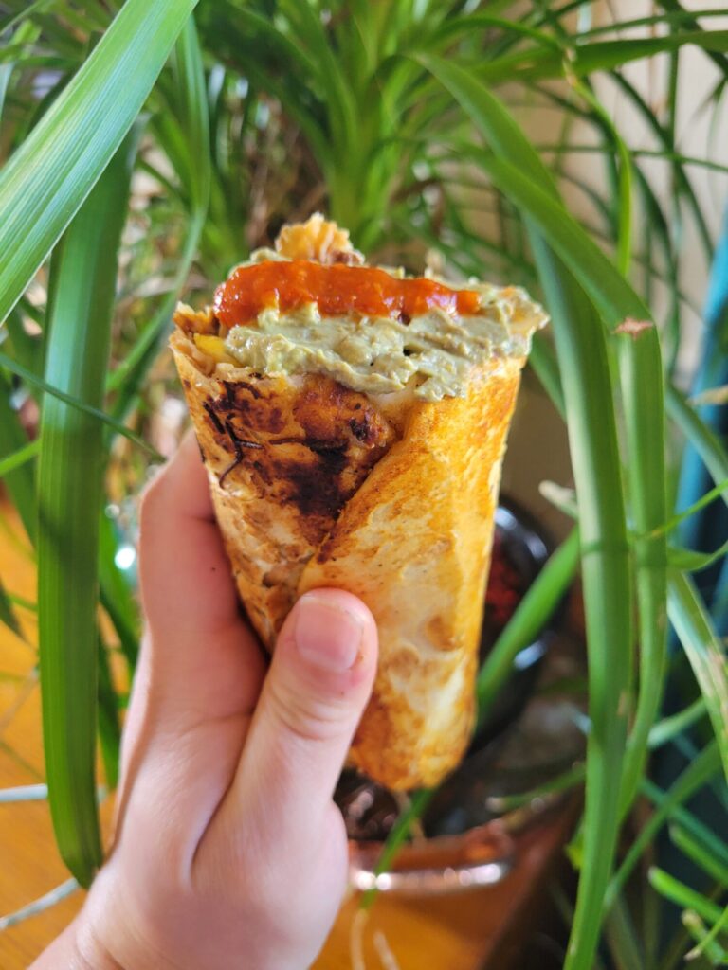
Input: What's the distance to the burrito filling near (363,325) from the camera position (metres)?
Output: 0.230
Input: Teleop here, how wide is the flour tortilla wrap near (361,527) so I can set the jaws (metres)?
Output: 0.075
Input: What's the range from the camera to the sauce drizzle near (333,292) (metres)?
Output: 0.233
